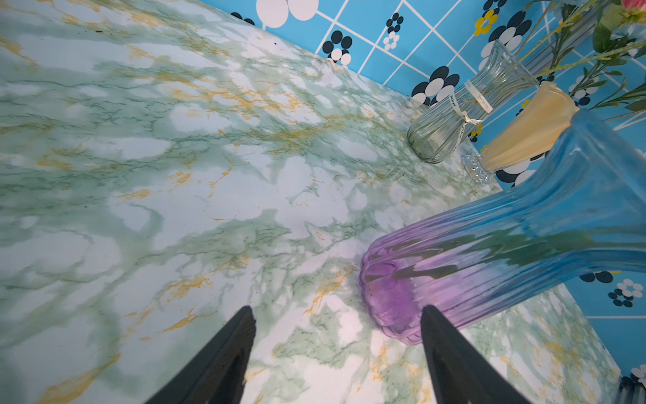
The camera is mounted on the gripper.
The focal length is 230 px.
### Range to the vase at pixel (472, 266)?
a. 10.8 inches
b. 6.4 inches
b.

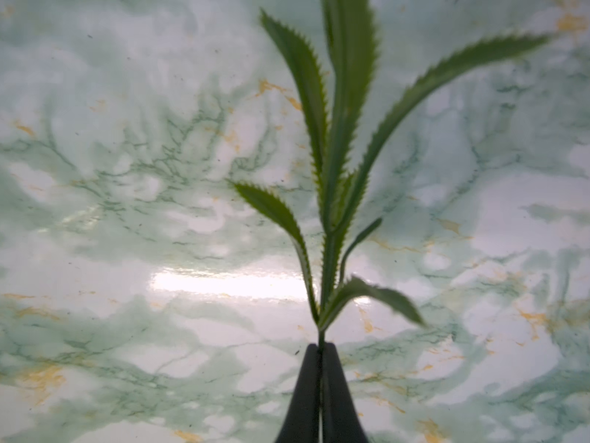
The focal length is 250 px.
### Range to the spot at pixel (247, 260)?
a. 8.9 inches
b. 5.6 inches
b.

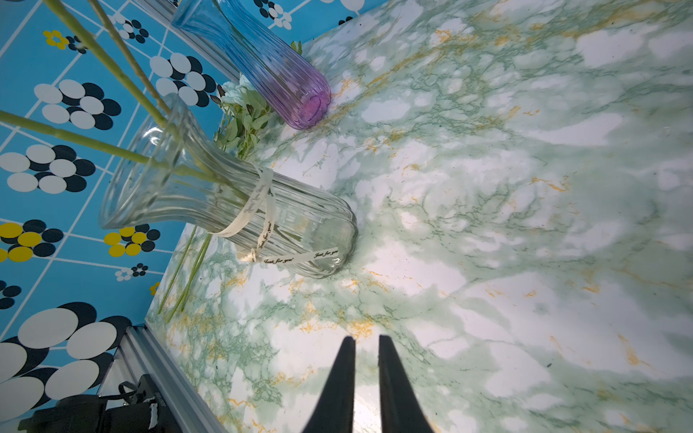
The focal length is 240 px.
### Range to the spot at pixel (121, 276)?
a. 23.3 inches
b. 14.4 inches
a.

